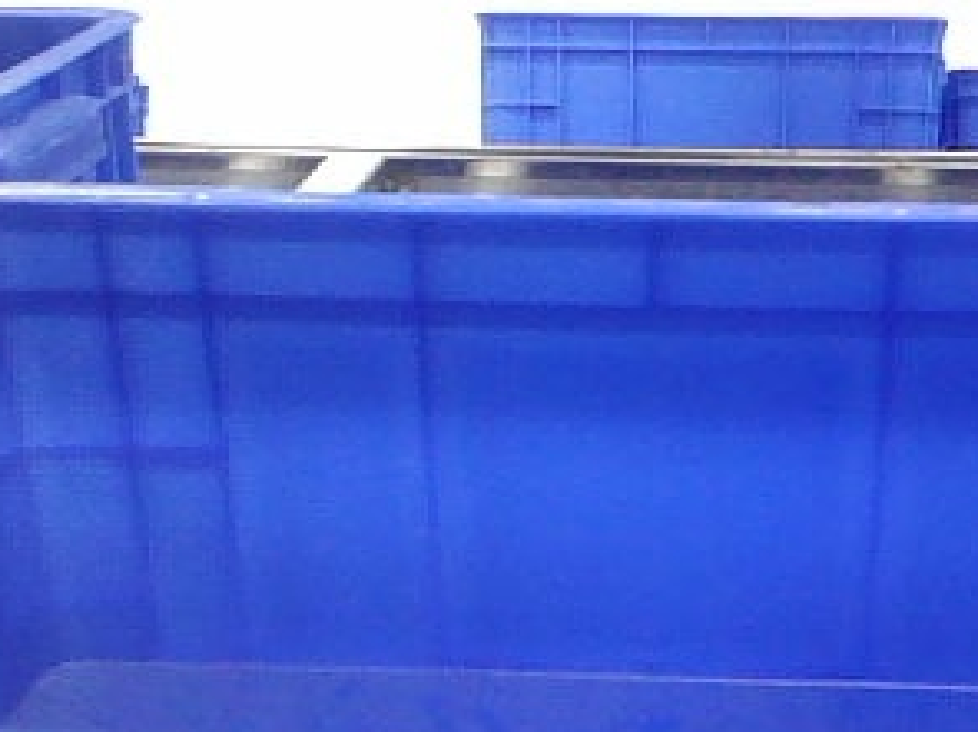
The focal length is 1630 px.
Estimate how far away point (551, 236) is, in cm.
47.2
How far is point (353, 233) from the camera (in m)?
0.475
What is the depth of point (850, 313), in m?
0.477
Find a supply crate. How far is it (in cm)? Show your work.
Position in the image: (568, 81)
Edges: (485, 79), (939, 84)
Apparent size = sqrt((939 - 485)**2 + (84 - 79)**2) = 454 px
Actual size ~ 41.7 cm
Distance from the camera = focal length * actual size / apparent size = 1630 * 41.7 / 454 = 149.7 cm
